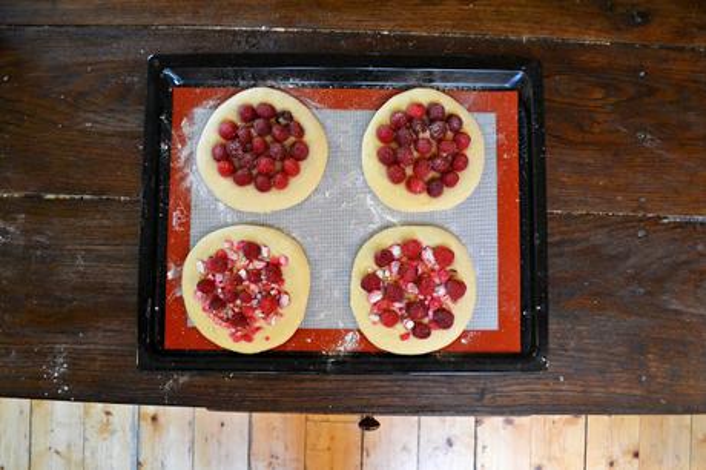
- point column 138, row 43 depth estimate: 123 centimeters.
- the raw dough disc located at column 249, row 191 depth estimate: 121 centimeters.
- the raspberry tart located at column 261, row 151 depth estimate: 120 centimeters.
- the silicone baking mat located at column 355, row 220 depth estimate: 121 centimeters.
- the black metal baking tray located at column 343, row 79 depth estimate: 122 centimeters.
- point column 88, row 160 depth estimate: 122 centimeters.
